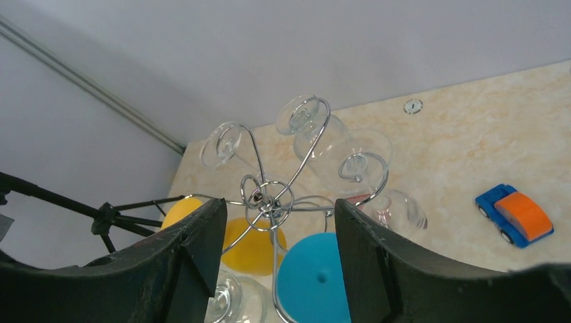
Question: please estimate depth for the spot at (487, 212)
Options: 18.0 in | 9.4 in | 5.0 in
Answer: 18.0 in

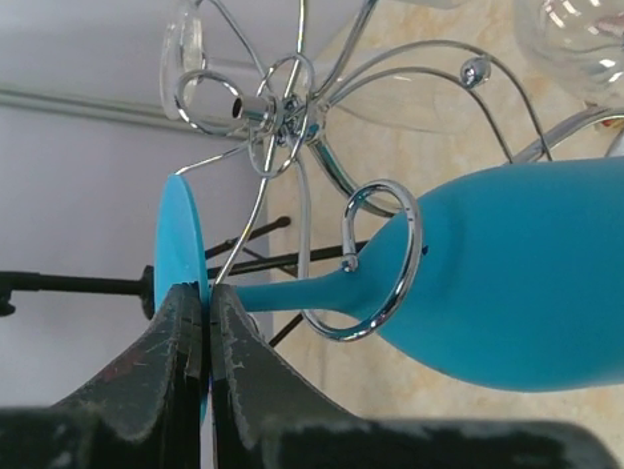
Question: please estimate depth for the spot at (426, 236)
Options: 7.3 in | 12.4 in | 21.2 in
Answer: 7.3 in

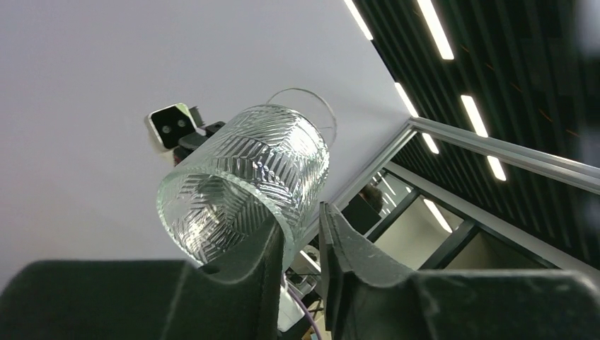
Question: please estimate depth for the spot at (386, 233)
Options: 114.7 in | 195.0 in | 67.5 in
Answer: 195.0 in

